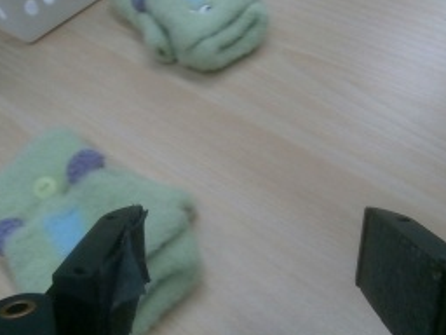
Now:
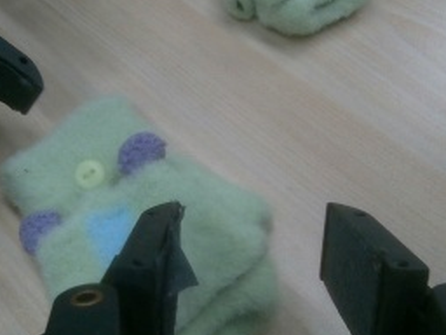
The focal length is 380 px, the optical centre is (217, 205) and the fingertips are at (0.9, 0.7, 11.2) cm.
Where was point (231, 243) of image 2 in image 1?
[156, 220]
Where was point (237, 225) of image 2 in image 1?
[162, 209]
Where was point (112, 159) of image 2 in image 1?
[62, 173]
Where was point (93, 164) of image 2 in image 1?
[47, 179]
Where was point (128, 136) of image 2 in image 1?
[73, 154]
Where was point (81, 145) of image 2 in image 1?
[36, 166]
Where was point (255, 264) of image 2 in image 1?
[177, 235]
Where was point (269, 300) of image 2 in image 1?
[191, 263]
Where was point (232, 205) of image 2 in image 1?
[159, 196]
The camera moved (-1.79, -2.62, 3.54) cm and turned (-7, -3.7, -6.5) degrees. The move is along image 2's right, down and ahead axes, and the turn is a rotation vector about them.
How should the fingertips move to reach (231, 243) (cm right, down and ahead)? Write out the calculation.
Same point in image 1: (156, 220)
Lens distortion: small
Corrected for the turn = (156, 220) rotated by (7, 3.7, 6.5) degrees = (182, 168)
Disparity in y = 168 - 243 = -75 px
Pixels from centre = 168 - 205 = -37 px
Depth = (focal length · move down - pixels from centre · move ahead) / disparity = (380 · (-2.62) - (-37) · 3.54) / (-75) = (-995.6 - (-130.98)) / (-75) = -864.62 / (-75) = 11.5 cm
Right of the camera = (x - centre x) · depth / focal length = (231 - 217) · 11.5 / 380 = 0.4 cm
Down from the camera = (y - centre y) · depth / focal length = (243 - 205) · 11.5 / 380 = 1.1 cm
From the fingertips = (right, down, depth) - fingertips = (0.4, 1.1, 11.5) - (0.9, 0.7, 11.2) = (-0.5, 0.4, 0.3) cm
Between the fingers? yes
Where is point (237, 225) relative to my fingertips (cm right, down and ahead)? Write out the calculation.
Same point in image 1: (162, 209)
Lens distortion: small
Corrected for the turn = (162, 209) rotated by (7, 3.7, 6.5) degrees = (189, 158)
Disparity in y = 158 - 225 = -67 px
Pixels from centre = 158 - 205 = -47 px
Depth = (focal length · move down - pixels from centre · move ahead) / disparity = (380 · (-2.62) - (-47) · 3.54) / (-67) = (-995.6 - (-166.38)) / (-67) = -829.22 / (-67) = 12.4 cm
Right of the camera = (x - centre x) · depth / focal length = (237 - 217) · 12.4 / 380 = 0.7 cm
Down from the camera = (y - centre y) · depth / focal length = (225 - 205) · 12.4 / 380 = 0.7 cm
From the fingertips = (right, down, depth) - fingertips = (0.7, 0.7, 12.4) - (0.9, 0.7, 11.2) = (-0.2, 0.0, 1.2) cm
Between the fingers? maybe
